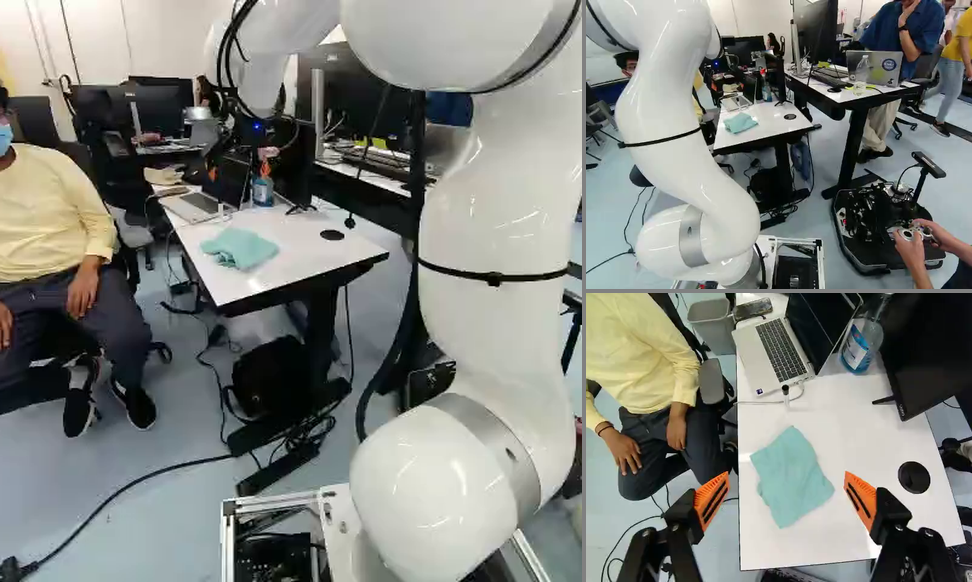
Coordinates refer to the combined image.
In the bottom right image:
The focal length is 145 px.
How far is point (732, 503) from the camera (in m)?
1.16
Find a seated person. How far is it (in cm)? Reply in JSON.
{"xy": [640, 359], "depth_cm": 50.2}
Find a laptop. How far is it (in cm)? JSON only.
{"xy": [767, 359], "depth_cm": 51.7}
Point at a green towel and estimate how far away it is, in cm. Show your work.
Pixel: (794, 477)
Edge pixels: (770, 443), (809, 511)
Size in pixels = sqrt((809 - 770)^2 + (511 - 443)^2) = 78 px
Real size: about 22.2 cm
Distance from the camera = focal length * real size / size in pixels = 145 * 22.2 / 78 = 41.3 cm
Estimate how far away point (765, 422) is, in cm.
47.0
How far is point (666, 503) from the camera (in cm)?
118.6
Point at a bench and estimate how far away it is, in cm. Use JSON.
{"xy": [767, 551], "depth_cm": 38.1}
